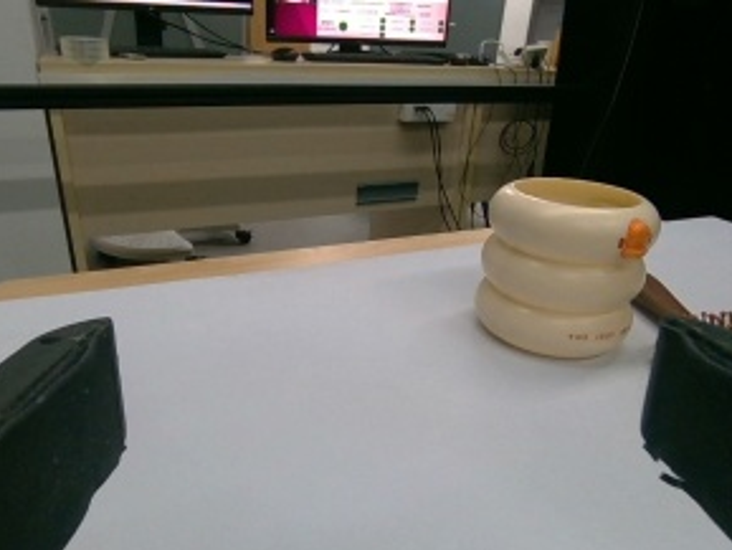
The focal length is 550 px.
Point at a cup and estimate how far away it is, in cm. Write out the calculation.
Pixel: (576, 226)
Endpoints: (481, 254), (644, 280)
Span in the image = √((644 − 481)² + (280 − 254)²) = 165 px
Physical span ≈ 10.3 cm
Depth = focal length × physical span ÷ span in the image = 550 × 10.3 ÷ 165 = 34.3 cm
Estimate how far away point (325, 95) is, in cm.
117.2
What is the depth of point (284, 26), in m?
1.68
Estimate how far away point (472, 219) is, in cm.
184.3
